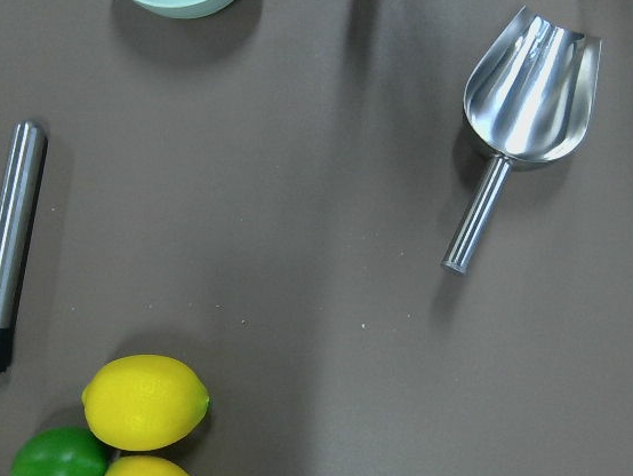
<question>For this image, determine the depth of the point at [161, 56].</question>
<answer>Roughly 46.5cm</answer>
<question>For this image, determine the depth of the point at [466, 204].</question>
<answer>Roughly 42.9cm</answer>
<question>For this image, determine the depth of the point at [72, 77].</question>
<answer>Roughly 47.0cm</answer>
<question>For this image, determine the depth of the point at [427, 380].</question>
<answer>Roughly 41.5cm</answer>
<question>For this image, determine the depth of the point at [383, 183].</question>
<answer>Roughly 43.6cm</answer>
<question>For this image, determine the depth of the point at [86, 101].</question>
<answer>Roughly 46.6cm</answer>
